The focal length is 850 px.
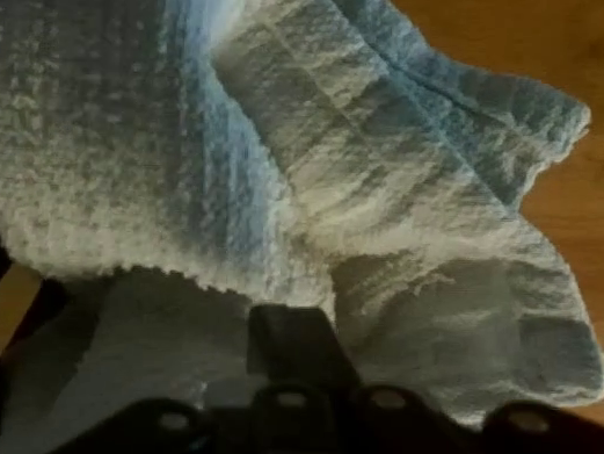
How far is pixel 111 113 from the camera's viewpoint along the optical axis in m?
0.176

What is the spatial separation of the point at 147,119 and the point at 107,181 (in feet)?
0.054

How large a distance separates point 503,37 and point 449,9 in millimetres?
23

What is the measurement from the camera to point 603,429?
131 millimetres

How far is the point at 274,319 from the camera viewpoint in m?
0.161

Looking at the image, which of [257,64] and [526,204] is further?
[526,204]

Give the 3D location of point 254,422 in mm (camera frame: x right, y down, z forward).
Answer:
(-7, 28, 123)

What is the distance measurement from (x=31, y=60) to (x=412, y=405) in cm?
10.3

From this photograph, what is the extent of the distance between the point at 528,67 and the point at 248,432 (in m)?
0.259

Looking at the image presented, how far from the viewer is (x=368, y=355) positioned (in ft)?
0.686

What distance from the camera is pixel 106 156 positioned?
17.8 centimetres

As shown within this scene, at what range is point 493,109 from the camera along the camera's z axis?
21.3 centimetres

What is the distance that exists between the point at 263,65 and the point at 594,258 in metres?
0.216

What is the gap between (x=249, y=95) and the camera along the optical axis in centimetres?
20.0

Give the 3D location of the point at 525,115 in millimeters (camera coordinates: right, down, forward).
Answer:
(51, -26, 212)

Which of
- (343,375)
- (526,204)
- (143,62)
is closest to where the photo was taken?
(343,375)

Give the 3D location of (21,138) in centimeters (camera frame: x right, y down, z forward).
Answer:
(-6.0, -1.9, 17.6)

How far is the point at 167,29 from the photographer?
0.175 meters

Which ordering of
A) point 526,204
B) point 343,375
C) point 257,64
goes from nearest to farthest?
point 343,375
point 257,64
point 526,204

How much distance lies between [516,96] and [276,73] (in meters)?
0.056

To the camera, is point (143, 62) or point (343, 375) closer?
point (343, 375)

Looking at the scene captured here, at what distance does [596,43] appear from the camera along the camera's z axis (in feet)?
1.140

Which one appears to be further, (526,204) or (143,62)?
(526,204)
